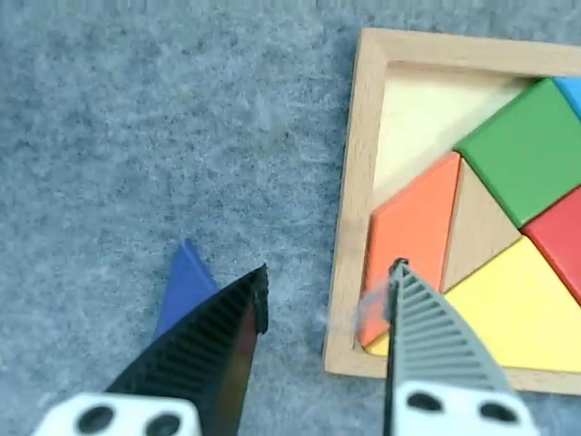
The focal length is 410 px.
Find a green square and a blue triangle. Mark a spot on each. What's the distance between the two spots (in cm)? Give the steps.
Green square: pixel (523, 152), depth ≈ 13.4 cm
Blue triangle: pixel (192, 285), depth ≈ 14.6 cm
Offset across the image ≈ 11.9 cm
Depth offset = 14.6 − 13.4 = 1.2 cm
Distance = √(offset across the image² + depth offset²) = √(11.9² + 1.2²) = 12.0 cm
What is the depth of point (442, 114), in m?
0.140
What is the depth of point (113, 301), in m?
0.155
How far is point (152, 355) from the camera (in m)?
0.089
